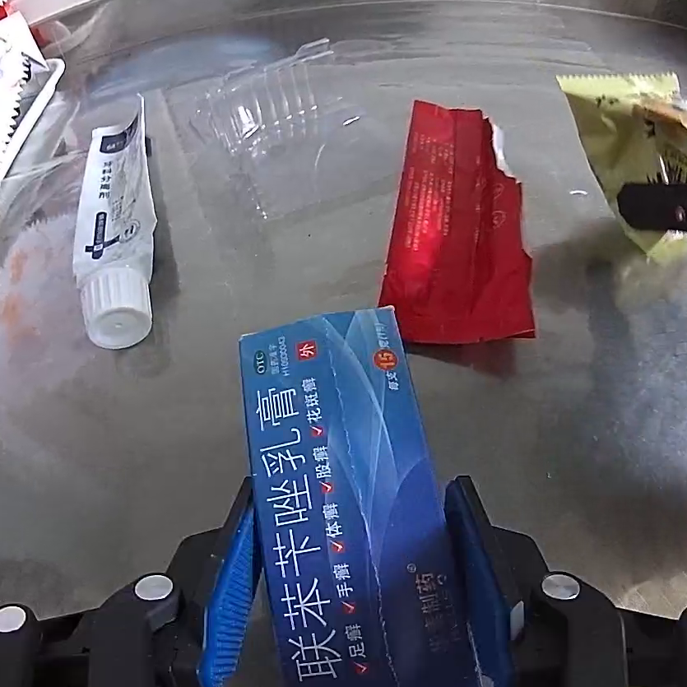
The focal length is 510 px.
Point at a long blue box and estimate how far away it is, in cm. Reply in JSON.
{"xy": [363, 582], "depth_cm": 9.2}
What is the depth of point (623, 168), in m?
0.168
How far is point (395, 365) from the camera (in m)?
0.113
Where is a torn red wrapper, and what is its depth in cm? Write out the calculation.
Location: (457, 244)
Opposite edges: (393, 222), (522, 222)
Span in the image = 522 - 393 = 129 px
Physical span ≈ 4.8 cm
Distance from the camera = focal length × physical span / span in the image = 510 × 4.8 / 129 = 19.0 cm
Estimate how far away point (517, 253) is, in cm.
16.4
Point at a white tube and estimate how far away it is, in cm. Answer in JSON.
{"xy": [116, 228], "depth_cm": 19.2}
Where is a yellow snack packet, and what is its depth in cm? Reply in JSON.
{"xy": [642, 129], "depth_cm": 15.0}
